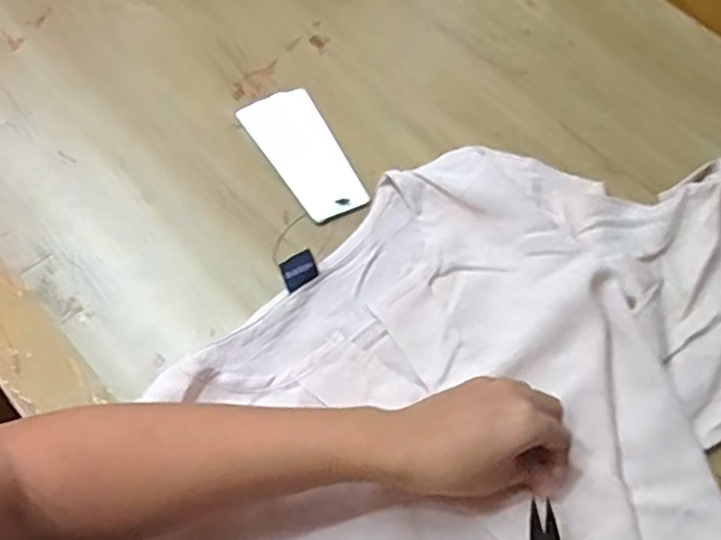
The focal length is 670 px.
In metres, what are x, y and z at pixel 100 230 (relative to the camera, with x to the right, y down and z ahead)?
(-0.186, -0.029, 0.467)

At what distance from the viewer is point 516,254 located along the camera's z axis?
1.533 feet

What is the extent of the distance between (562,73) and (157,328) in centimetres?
38.5

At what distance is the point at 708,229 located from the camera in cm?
47.8

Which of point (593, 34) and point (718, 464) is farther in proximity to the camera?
point (593, 34)

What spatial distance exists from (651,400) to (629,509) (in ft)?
0.222

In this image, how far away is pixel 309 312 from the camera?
44.9cm

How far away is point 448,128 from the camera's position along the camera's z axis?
1.798ft

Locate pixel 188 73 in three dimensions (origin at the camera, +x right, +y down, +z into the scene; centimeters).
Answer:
(-13.9, -15.9, 52.9)

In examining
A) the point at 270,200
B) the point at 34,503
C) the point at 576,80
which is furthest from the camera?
the point at 576,80

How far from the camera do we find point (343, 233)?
0.478 m

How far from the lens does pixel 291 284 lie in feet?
1.480

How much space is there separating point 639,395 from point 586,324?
0.171 feet

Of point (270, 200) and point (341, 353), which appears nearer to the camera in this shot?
point (341, 353)

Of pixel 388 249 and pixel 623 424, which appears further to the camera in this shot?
pixel 388 249

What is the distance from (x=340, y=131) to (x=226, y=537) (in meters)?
0.309

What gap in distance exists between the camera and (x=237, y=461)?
327 mm

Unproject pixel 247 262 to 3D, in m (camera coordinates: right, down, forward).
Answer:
(-0.079, -0.005, 0.465)

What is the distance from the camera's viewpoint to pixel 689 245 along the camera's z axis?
476mm

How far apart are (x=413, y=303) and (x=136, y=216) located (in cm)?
21.0

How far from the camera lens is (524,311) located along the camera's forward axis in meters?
0.451

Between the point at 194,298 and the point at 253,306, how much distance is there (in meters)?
0.041

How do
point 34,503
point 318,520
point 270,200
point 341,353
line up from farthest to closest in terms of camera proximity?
point 270,200
point 341,353
point 318,520
point 34,503
